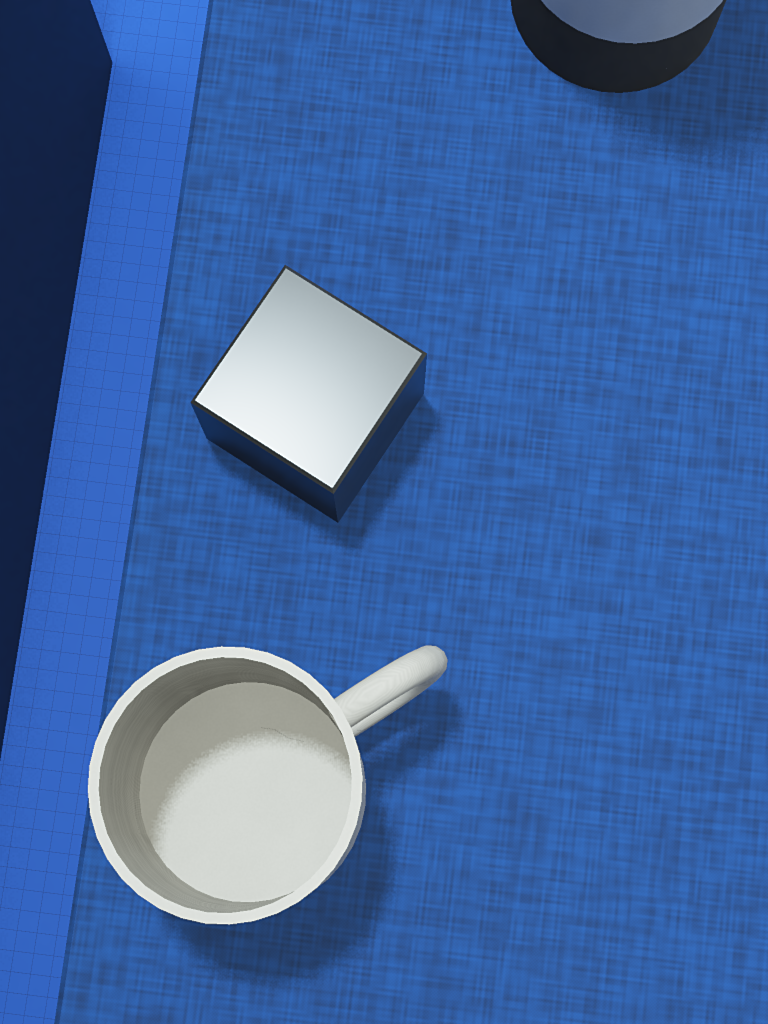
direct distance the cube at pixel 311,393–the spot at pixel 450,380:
7 cm
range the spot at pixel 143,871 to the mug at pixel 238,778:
7 cm
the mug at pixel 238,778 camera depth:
58 cm
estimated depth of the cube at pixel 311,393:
55 cm
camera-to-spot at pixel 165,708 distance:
56 cm
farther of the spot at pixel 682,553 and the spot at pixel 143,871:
the spot at pixel 682,553
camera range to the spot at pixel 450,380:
61 cm
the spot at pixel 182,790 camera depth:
58 cm
